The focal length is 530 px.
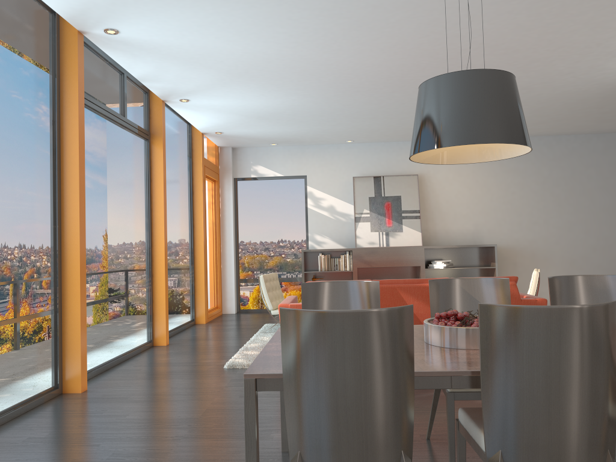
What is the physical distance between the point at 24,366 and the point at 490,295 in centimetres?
344

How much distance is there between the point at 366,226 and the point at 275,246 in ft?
5.85

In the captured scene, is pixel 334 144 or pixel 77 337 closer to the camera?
pixel 77 337

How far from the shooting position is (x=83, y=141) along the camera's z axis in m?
4.73

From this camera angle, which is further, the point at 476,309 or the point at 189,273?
the point at 189,273

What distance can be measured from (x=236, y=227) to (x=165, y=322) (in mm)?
3700

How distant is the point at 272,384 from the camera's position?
6.60ft

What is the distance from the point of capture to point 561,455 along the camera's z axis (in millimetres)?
1774

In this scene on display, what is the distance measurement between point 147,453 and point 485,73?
2.75 metres

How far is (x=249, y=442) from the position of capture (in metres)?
1.99

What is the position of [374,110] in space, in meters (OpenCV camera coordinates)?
(0.96, -1.67, 7.74)

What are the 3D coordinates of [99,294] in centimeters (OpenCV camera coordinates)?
(-210, 69, 537)

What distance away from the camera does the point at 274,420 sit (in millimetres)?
3662

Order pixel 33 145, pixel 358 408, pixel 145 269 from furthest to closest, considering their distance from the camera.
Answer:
pixel 145 269
pixel 33 145
pixel 358 408

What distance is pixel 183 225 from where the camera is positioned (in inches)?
328

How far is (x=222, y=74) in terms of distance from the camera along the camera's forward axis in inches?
235

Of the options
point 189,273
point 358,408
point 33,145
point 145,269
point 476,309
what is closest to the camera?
point 358,408

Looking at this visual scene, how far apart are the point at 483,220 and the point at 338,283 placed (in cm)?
727

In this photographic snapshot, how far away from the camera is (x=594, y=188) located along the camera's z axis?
9.81 meters

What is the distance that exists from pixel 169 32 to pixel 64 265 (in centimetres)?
225

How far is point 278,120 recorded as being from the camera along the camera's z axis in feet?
26.8

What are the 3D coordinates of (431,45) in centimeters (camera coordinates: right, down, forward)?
(122, -179, 527)

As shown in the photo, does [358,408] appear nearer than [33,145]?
Yes
